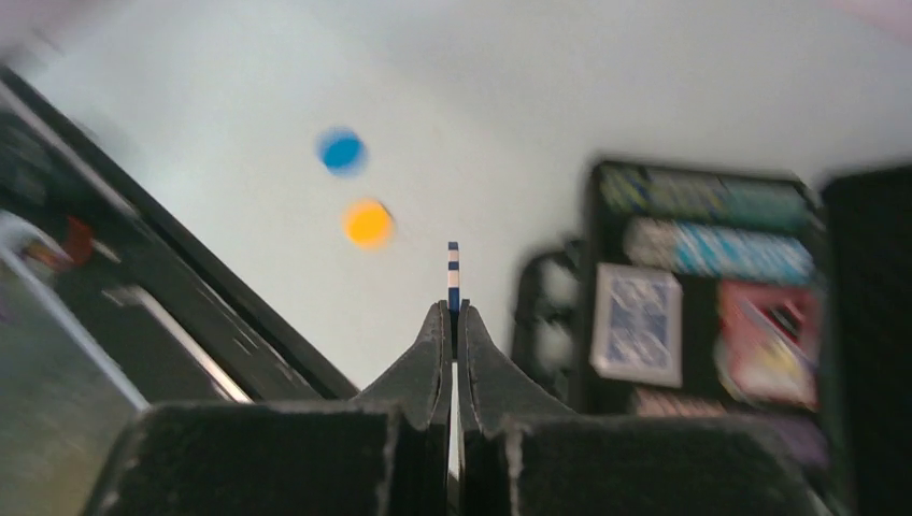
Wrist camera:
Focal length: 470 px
Looking through the camera, the red marker at x=769, y=339 is about 14.8 inches away.
The deck at x=638, y=324 measures 2.9 inches across.
The estimated distance from the red marker at x=769, y=339 to the deck at x=638, y=324 is 4.1 inches.
The distance from the camera to the deck at x=638, y=324 is 15.6 inches.
